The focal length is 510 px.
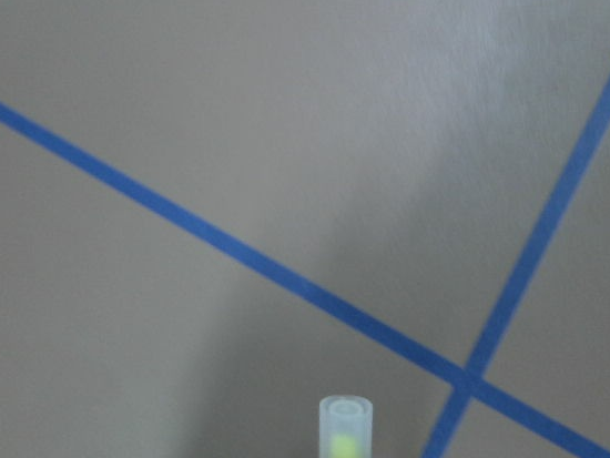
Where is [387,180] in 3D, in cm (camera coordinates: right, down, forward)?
(4.5, -2.7, 28.2)

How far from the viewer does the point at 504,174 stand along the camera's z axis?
0.900ft

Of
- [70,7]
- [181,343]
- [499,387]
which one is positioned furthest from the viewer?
[70,7]

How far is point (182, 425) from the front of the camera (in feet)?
0.918

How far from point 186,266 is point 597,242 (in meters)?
0.219

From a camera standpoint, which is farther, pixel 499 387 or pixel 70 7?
pixel 70 7

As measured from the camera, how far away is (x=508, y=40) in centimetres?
28.2

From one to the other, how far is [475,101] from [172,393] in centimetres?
23.1

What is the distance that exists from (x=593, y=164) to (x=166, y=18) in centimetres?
25.8

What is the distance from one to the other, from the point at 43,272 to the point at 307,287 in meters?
0.156

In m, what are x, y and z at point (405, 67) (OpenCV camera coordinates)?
(0.057, -0.092, 0.288)

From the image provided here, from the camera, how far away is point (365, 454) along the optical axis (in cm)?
17.0

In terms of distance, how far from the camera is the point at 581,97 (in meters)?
0.274

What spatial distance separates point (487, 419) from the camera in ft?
0.859

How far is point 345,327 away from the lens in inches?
10.84

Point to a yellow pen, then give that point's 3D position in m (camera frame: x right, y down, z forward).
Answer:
(347, 439), at (0.014, 0.068, 0.168)

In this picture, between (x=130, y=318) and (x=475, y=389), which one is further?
(x=130, y=318)

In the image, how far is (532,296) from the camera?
26.5 centimetres
